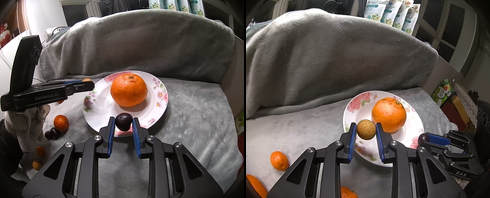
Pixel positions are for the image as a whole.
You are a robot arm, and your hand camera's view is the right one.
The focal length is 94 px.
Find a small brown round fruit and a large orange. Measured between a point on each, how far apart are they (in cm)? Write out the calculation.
Small brown round fruit: at (366, 129), depth ~ 10.6 cm
Large orange: at (389, 114), depth ~ 15.9 cm
Difference in the image plane ~ 4.1 cm
Depth difference = 15.9 - 10.6 = 5.3 cm
Distance = sqrt(difference in the image plane**2 + depth difference**2) = sqrt(4.1**2 + 5.3**2) = 6.7 cm
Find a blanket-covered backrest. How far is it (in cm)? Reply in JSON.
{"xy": [322, 57], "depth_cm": 13.4}
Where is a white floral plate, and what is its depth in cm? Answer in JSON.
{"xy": [413, 130], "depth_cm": 18.7}
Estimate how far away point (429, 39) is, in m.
1.114
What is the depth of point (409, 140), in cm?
17.2
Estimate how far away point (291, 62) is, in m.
0.117
